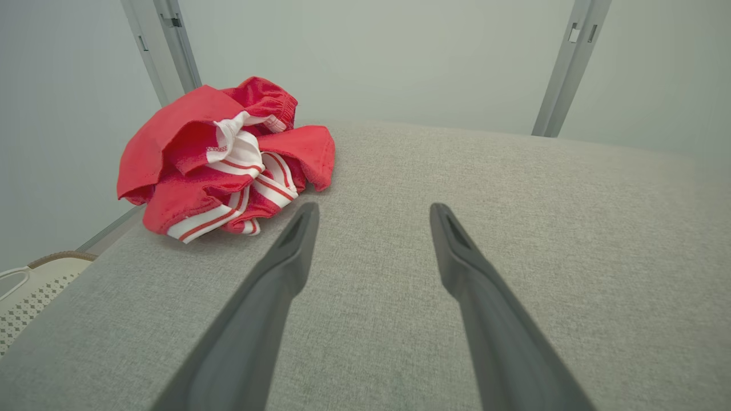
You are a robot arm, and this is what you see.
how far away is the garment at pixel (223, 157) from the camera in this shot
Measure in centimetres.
Its depth is about 22.5 cm.
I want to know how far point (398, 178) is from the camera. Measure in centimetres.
Point (398, 178) sits about 31.1 cm away.
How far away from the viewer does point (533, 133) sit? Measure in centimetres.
Depth: 71.2 cm.
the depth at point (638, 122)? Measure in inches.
Depth: 25.4 in.
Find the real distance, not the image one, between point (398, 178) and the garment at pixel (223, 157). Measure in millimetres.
Looks like 175 mm.
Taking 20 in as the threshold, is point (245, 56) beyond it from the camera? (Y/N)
Y.
